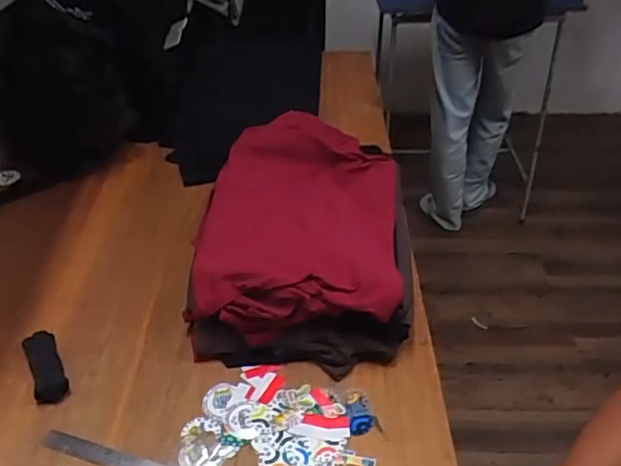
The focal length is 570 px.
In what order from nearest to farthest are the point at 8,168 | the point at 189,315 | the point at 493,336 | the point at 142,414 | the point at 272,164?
1. the point at 142,414
2. the point at 189,315
3. the point at 272,164
4. the point at 8,168
5. the point at 493,336

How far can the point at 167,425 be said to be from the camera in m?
0.80

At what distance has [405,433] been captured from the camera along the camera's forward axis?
2.592 feet

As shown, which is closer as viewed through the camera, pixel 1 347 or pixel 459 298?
pixel 1 347

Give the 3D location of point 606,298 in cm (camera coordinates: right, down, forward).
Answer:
(111.8, 26.0, 216.5)

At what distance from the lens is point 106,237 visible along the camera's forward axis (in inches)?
42.75

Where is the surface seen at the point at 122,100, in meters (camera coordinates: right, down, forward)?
(-0.379, -0.258, 1.213)

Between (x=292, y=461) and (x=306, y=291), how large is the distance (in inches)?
9.59

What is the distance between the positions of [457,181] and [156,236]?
1.49 metres

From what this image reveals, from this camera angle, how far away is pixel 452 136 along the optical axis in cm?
217.2

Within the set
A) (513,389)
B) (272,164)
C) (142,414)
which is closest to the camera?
(142,414)

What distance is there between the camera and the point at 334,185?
1.17 metres

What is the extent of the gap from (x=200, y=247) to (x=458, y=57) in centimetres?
145.4

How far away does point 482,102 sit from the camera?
2.26 m

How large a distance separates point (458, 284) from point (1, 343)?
163.8 centimetres

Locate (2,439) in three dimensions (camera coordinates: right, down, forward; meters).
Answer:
(-0.443, 0.299, 0.786)

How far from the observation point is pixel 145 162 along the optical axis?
1270 mm

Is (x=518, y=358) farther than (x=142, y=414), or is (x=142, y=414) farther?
(x=518, y=358)

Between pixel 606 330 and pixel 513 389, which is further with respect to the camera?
pixel 606 330

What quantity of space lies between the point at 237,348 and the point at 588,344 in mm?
1544

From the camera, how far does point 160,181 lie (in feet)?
3.99

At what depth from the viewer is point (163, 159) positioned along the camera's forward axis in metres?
1.33

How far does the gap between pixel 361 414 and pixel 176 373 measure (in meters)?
0.29
